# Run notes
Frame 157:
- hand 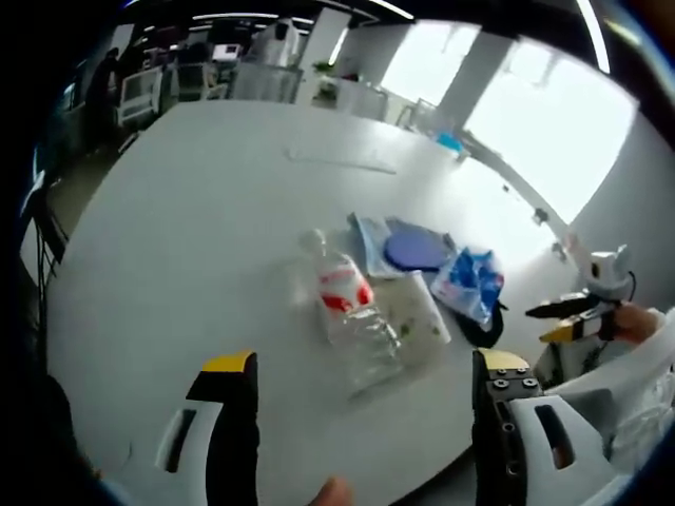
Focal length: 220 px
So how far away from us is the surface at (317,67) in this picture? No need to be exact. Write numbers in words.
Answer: Two hundred forty-five centimetres.
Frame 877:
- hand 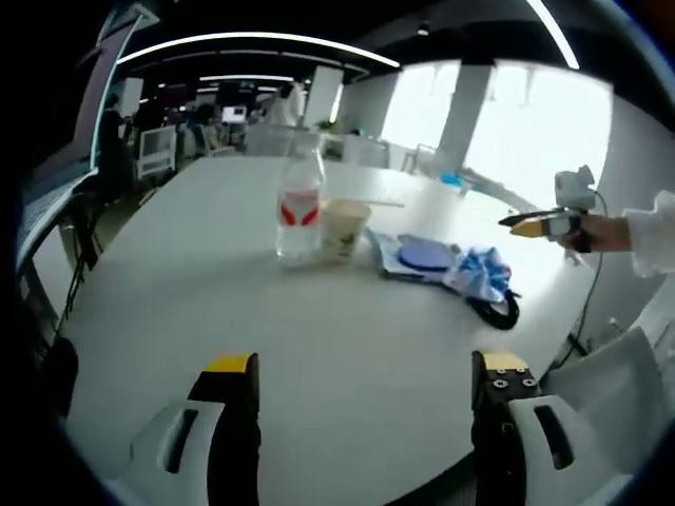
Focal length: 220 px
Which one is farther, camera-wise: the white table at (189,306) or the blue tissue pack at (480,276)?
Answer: The blue tissue pack.
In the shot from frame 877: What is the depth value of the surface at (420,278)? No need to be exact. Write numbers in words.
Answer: Thirty-four centimetres.
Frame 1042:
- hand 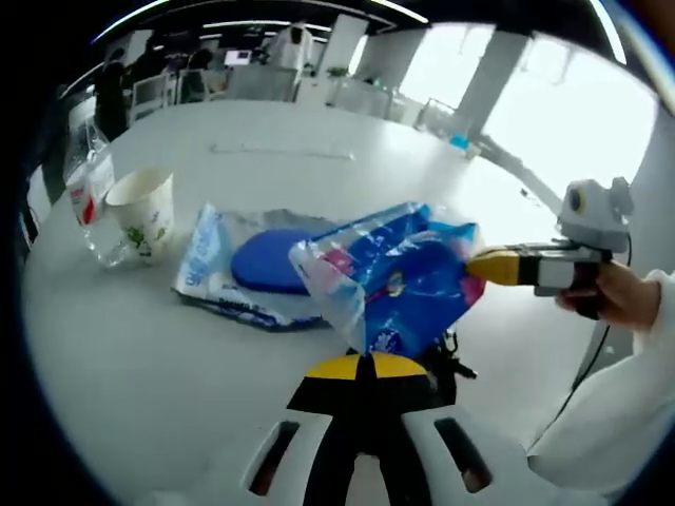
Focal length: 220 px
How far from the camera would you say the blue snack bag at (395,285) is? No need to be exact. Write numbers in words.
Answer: Fourteen centimetres.
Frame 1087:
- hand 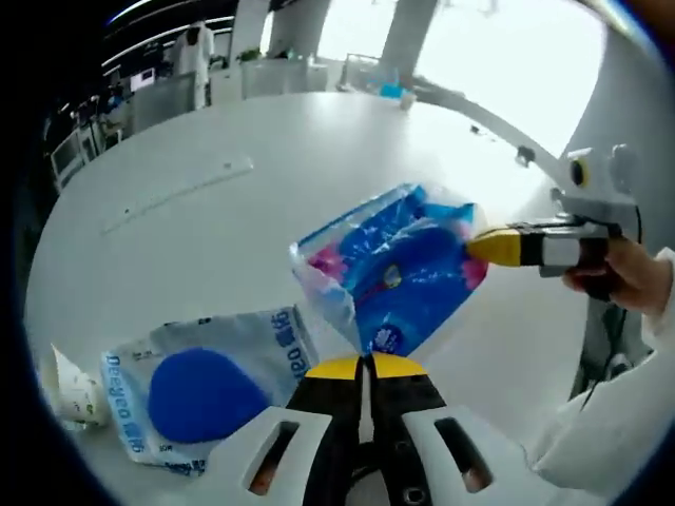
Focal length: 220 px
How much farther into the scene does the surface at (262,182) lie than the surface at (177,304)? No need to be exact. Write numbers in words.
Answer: Thirteen centimetres.
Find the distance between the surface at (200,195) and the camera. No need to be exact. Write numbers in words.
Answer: Twenty-five centimetres.
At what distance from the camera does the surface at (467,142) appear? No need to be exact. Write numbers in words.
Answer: Sixty-eight centimetres.
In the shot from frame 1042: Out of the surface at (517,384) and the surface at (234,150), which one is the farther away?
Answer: The surface at (234,150).
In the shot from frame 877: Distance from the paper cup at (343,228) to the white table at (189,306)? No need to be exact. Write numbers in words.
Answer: Twenty-two centimetres.
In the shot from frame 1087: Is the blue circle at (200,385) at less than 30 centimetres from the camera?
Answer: Yes.
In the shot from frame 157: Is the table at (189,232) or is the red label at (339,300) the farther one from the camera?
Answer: The table.
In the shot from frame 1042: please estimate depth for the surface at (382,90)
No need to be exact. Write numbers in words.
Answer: One hundred twenty-six centimetres.
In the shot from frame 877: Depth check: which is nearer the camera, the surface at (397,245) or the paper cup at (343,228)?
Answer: The paper cup at (343,228).
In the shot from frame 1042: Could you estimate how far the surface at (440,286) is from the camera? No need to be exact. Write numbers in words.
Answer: Fourteen centimetres.
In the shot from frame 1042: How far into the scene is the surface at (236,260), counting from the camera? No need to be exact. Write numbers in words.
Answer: Eighteen centimetres.
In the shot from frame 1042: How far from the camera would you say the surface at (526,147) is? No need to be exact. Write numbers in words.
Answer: One hundred sixty centimetres.
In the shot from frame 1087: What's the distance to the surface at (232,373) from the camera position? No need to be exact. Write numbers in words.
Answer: Thirteen centimetres.
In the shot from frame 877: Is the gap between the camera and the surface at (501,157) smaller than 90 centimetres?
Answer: No.
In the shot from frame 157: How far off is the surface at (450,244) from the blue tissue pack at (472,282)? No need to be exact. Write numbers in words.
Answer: Thirteen centimetres.
